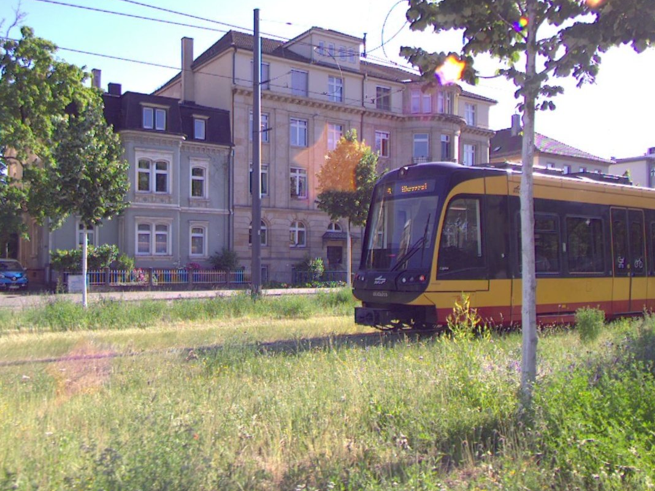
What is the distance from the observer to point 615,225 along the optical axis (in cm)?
1555

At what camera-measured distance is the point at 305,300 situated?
55.5ft

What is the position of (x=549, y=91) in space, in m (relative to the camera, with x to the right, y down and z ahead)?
(1.81, -1.23, 5.41)

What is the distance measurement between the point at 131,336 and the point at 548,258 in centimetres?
901

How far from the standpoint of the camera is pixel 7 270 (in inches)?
1189

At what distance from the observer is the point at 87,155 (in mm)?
15909

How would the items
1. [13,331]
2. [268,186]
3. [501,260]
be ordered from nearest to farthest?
[13,331] < [501,260] < [268,186]

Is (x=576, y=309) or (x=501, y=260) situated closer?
(x=576, y=309)

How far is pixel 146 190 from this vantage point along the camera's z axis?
36725 millimetres

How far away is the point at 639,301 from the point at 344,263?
8144mm

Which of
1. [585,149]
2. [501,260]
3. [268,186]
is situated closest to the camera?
[501,260]

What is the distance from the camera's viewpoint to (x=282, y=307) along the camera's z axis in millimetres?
16630

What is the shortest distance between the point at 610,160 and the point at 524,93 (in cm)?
8217

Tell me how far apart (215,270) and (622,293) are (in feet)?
85.6

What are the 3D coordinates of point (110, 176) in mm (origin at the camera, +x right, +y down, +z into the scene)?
(-6110, -1863, 16310)

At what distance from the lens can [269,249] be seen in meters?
44.2

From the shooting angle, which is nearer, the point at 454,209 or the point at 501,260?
the point at 454,209

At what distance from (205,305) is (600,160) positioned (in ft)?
218

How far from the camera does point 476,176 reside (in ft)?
40.0

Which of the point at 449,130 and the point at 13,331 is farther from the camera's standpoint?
the point at 449,130

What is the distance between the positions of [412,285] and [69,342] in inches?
240

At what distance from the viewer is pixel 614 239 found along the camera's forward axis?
51.2ft

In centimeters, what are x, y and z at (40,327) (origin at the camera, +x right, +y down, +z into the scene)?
(-600, 165, 1191)
